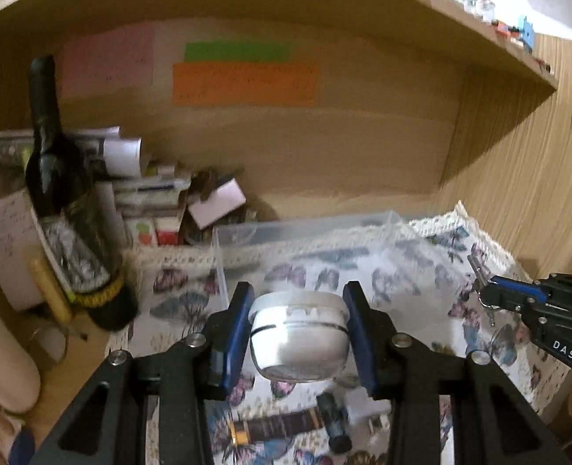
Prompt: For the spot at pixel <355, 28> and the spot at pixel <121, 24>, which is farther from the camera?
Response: The spot at pixel <355, 28>.

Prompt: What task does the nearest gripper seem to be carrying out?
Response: It seems to be moving a rounded white object at or over a clear box.

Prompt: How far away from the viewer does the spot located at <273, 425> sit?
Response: Approximately 7.4 inches.

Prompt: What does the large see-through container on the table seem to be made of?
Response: It seems to be made of clear plastic.

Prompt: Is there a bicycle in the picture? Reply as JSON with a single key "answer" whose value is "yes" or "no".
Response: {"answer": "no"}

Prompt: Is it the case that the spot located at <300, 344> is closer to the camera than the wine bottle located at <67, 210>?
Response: Yes.

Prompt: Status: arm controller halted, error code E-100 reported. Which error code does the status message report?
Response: E-100

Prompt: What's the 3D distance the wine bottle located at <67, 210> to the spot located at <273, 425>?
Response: Approximately 9.9 inches.

